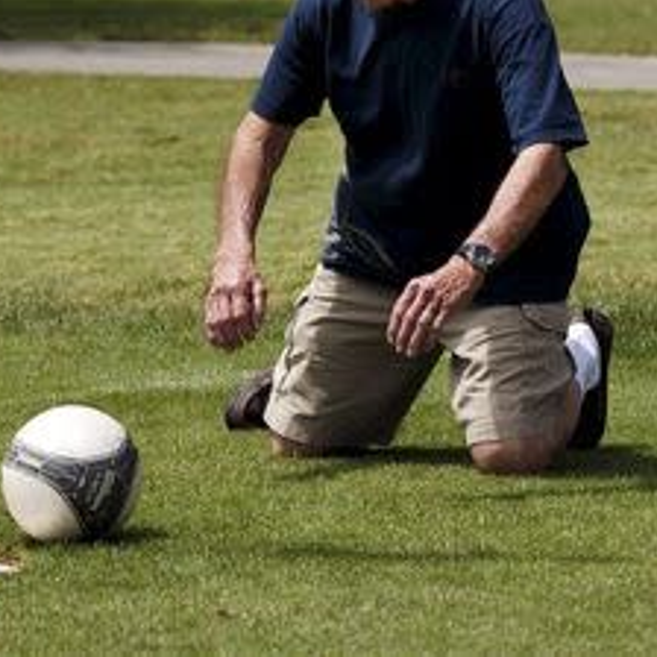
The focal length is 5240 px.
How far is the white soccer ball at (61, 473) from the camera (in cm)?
1112.5
